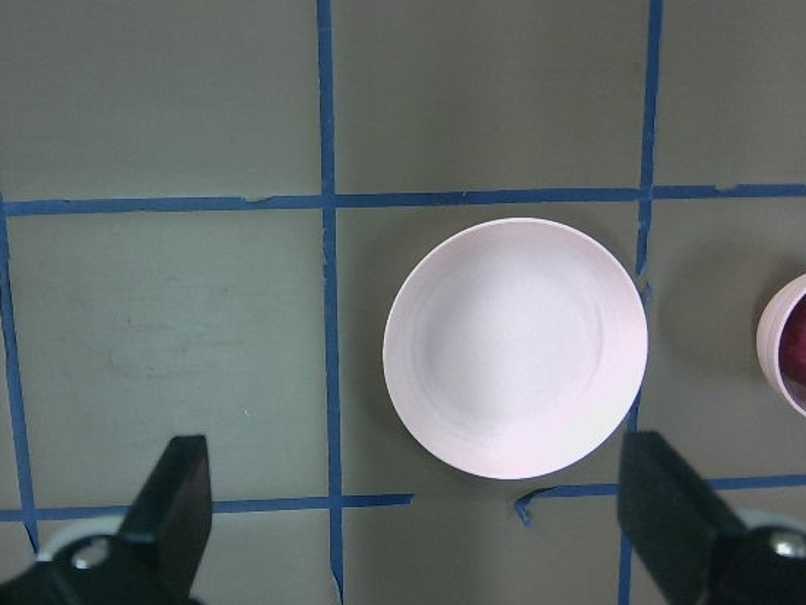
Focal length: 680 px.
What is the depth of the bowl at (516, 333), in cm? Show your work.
Real span ~ 19.5 cm
Edge pixels: (420, 443), (609, 254)
Span in pixels = sqrt((609 - 420)**2 + (443 - 254)**2) = 267 px
Distance from the camera = focal length * real span / span in pixels = 680 * 19.5 / 267 = 49.7 cm
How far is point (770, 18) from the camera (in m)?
0.498
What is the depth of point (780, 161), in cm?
51.7
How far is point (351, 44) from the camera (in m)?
0.484
